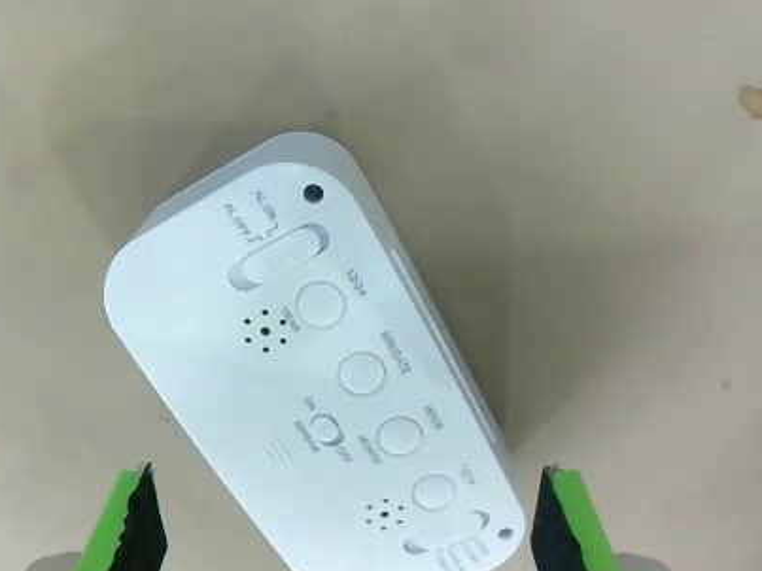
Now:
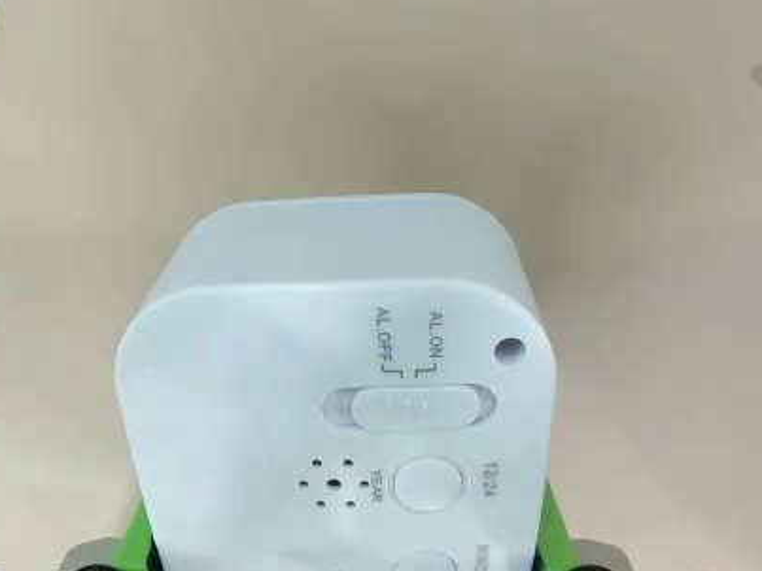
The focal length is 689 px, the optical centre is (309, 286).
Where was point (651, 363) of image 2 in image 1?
[520, 480]
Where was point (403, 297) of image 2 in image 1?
moved
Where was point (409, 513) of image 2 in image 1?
moved
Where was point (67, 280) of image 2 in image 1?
out of view
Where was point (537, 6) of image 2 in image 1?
out of view
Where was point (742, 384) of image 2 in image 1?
[638, 519]
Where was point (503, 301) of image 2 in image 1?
moved
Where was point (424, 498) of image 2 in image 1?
moved
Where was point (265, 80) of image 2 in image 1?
out of view
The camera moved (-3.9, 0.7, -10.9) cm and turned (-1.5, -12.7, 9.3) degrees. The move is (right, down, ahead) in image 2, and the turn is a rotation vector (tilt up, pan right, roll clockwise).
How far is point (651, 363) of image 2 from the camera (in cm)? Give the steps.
Match in image 1: (520, 480)
Lens distortion: too large to triangulate
Depth ~ 31.8 cm
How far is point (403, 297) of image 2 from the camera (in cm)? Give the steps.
Match in image 1: it moved, so can't triangulate
Depth ~ 8.9 cm
